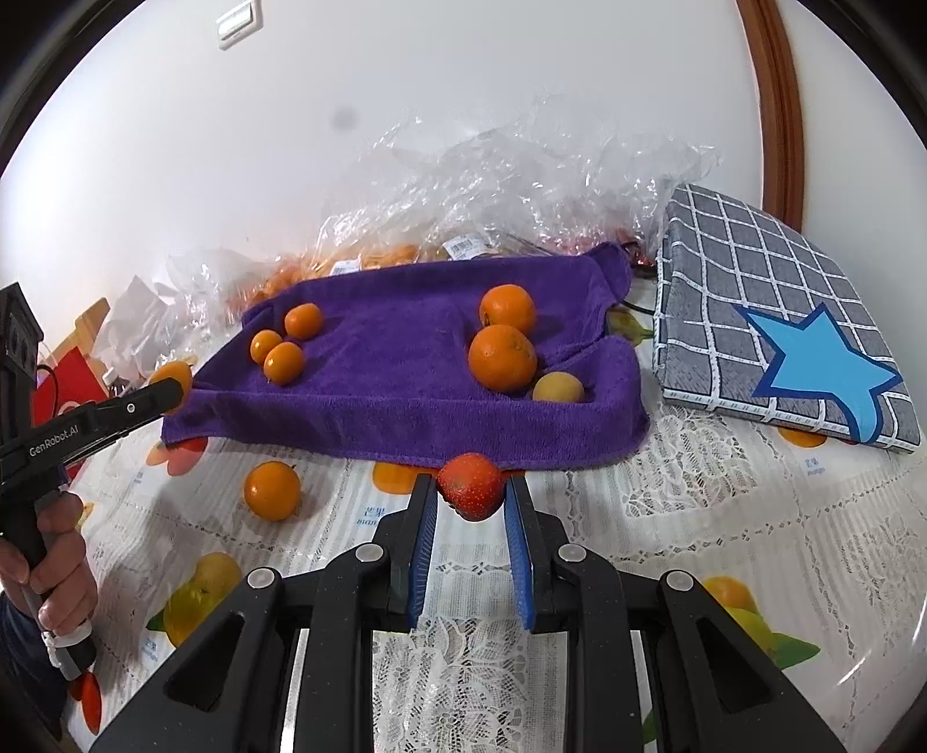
Operator: To be at the small yellow fruit near (558, 385), must the small red fruit near (471, 485) go farther from the camera or closer to it?
a) closer b) farther
Robot: b
Operator: The small yellow fruit near (558, 385) is fixed in place; which horizontal direction should the purple towel near (365, 372) be shifted to reach it?
a) right b) left
Robot: a
Operator: depth relative to the camera, the purple towel near (365, 372) vs the small red fruit near (471, 485): farther or closer?
a) closer b) farther
Robot: b
